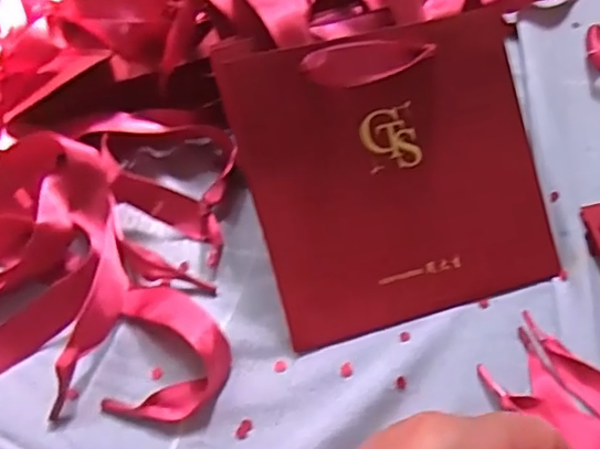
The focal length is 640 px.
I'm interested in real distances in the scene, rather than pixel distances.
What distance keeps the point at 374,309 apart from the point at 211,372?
7.9 centimetres

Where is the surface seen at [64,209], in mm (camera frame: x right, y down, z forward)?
(-118, -8, 349)

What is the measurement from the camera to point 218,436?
0.286m

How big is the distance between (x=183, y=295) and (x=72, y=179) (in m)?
0.086

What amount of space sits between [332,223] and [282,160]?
0.038 m

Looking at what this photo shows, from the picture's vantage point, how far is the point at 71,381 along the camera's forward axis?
12.10 inches

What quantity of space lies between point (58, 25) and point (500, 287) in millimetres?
293

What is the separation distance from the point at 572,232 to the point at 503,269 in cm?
4.4

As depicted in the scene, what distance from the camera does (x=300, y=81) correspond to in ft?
0.996

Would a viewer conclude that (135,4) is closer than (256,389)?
No

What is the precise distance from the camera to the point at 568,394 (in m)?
0.259

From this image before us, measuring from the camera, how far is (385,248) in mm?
309

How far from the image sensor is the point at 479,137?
309 mm

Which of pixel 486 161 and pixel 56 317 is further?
pixel 56 317

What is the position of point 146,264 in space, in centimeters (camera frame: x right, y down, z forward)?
(-7.5, 2.0, 33.6)

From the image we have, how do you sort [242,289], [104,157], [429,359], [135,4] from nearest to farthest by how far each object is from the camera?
[429,359], [242,289], [104,157], [135,4]

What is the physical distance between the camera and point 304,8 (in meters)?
0.318

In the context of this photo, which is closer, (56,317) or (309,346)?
(309,346)

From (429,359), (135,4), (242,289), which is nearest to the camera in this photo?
(429,359)

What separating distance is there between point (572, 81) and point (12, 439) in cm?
36.6

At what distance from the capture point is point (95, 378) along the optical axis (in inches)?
12.32

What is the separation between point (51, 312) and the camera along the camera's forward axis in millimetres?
342

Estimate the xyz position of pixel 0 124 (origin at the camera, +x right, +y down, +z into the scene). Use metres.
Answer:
(-0.165, -0.056, 0.389)
